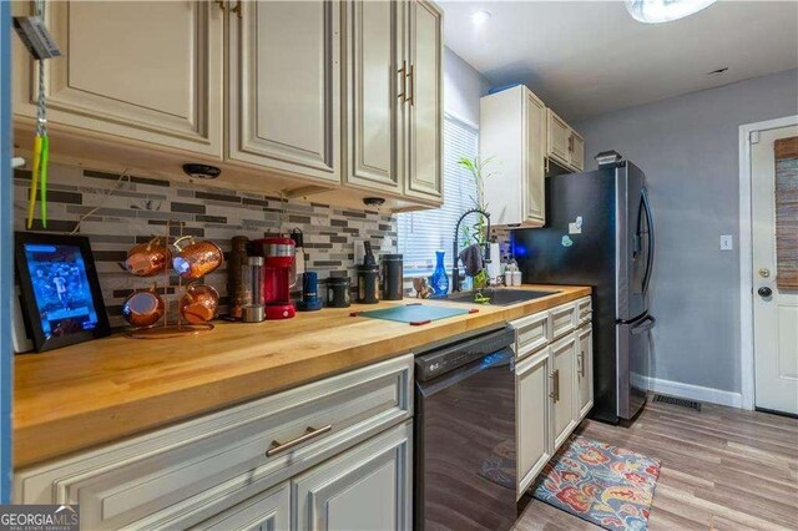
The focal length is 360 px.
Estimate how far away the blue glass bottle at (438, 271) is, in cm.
207.8
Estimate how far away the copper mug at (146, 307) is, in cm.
99.4
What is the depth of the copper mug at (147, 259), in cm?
99.1
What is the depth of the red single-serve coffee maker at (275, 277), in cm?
127.5
